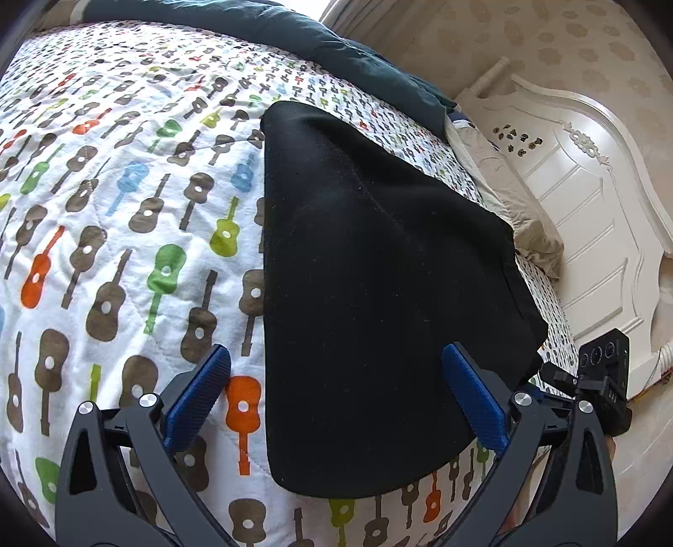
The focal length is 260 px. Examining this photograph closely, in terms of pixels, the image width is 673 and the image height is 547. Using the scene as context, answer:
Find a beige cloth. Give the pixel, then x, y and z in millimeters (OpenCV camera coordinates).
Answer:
(517, 219), at (414, -120, 475)

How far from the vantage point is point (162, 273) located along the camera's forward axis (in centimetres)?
10.7

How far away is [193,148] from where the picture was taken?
15.6 cm

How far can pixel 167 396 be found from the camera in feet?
0.208

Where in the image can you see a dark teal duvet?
(337, 46)

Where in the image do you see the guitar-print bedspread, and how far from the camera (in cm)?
(126,211), 10.6 cm

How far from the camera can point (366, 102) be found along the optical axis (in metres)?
0.494

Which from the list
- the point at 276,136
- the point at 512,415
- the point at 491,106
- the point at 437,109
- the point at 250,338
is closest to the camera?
the point at 512,415

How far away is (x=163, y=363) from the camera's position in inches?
3.52

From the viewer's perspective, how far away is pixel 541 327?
189 mm

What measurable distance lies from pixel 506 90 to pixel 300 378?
154.5 cm

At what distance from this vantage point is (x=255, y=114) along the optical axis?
0.226m

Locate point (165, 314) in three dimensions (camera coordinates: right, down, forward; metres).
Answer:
(-0.079, 0.020, 0.099)

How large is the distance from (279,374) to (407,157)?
0.431 meters

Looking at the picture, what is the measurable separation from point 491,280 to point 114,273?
266 mm

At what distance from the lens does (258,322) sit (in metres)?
0.126

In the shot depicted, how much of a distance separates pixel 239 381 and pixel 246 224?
9.3 centimetres

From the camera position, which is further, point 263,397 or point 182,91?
point 182,91

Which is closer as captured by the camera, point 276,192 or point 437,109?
point 276,192

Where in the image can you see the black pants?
(379, 274)

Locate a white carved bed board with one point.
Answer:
(589, 211)

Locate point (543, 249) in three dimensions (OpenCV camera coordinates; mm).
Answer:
(559, -62, 531)
